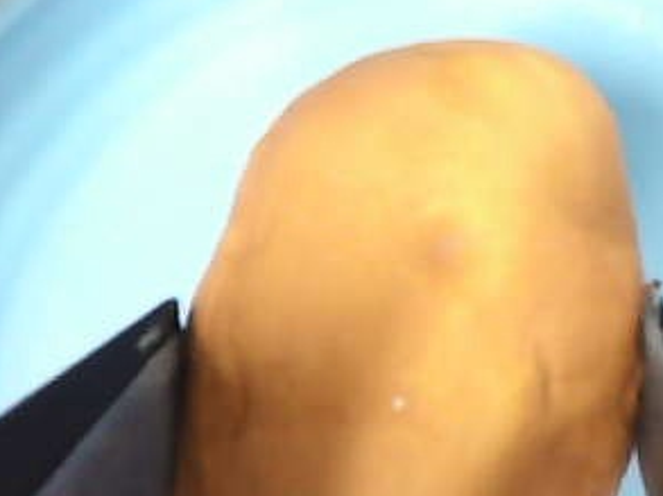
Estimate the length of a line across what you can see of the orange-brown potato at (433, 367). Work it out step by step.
Physical span ≈ 5.2 cm
Opposite edges: (193, 335), (637, 396)
Apparent span = √((637 - 193)² + (396 - 335)²) = 448 px
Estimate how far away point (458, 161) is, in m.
0.116
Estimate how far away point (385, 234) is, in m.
0.110
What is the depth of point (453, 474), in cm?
9.9
